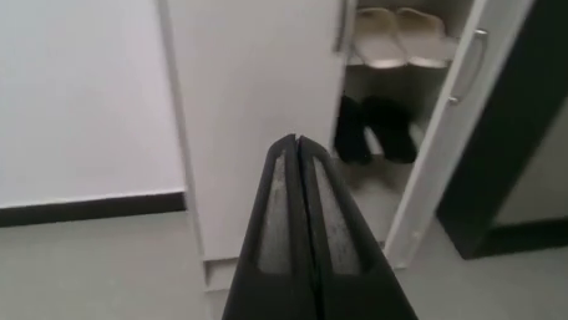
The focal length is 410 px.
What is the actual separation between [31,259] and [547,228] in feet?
4.950

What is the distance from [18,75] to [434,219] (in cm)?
122.6

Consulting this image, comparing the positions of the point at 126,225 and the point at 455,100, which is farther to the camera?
the point at 126,225

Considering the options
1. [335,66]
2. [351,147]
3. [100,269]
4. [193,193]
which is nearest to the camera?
[335,66]

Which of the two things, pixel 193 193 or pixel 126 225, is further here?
pixel 126 225

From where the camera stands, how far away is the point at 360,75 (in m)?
1.062

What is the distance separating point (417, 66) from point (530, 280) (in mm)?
725

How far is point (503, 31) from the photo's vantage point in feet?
2.206

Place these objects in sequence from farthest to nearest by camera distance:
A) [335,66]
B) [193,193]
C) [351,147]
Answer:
[351,147] > [193,193] > [335,66]

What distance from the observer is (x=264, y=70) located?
646 mm

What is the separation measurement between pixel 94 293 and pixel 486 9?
1.085 metres

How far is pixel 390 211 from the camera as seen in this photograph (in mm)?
1116

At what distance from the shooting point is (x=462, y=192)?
116.8 centimetres

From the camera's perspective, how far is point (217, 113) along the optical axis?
68.0 cm

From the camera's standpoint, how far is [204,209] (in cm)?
83.4

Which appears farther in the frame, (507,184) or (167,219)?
(167,219)

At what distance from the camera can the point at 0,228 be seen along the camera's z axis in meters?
1.162

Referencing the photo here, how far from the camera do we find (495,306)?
1.128 meters

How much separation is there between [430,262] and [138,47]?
3.245 feet

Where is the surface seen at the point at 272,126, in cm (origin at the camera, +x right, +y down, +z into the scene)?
(-2.3, -6.0, 72.6)

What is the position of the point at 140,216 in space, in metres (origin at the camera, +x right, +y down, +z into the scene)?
(-0.449, 0.174, 1.234)

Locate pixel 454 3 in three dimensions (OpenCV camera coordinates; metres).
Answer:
(0.337, -0.313, 0.826)

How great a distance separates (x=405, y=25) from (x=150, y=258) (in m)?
0.890
